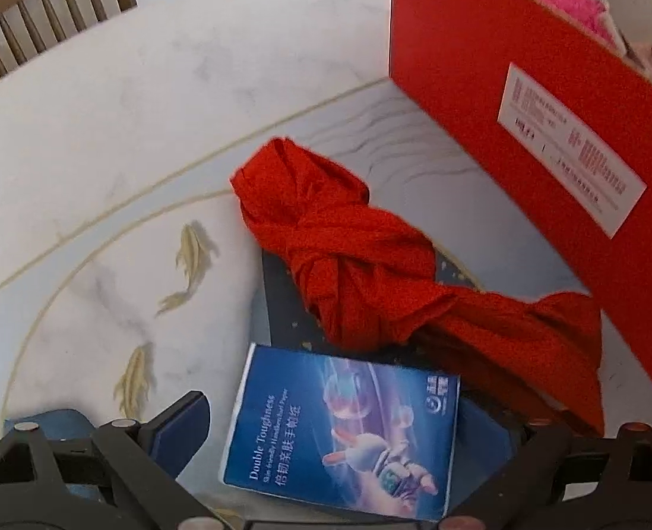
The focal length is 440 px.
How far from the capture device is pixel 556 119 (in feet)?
0.518

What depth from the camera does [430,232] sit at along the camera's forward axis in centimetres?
21.0

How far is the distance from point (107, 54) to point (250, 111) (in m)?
0.192

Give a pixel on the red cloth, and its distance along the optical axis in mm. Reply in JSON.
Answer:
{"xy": [385, 276], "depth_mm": 154}

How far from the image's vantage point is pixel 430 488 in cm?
11.3

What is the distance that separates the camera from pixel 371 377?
0.427 ft

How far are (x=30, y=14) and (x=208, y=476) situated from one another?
3.466 ft

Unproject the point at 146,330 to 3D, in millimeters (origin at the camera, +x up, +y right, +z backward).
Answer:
(-29, -82, -190)

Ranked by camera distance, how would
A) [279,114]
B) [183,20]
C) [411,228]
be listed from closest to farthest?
[411,228]
[279,114]
[183,20]

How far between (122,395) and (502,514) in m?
0.165

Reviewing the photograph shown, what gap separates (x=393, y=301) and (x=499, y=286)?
0.232 ft

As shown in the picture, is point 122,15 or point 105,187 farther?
point 122,15

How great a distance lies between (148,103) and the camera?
0.935ft

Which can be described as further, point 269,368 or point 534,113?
point 534,113

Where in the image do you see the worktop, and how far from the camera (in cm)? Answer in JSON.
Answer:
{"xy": [40, 145], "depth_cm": 27.5}

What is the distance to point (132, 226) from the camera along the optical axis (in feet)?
0.733

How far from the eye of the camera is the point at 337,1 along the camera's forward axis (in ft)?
1.161

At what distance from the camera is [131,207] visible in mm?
231

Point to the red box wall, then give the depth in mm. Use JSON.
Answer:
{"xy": [604, 229], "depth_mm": 159}

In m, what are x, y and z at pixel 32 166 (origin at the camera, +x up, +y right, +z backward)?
(0.073, -0.210, -0.263)
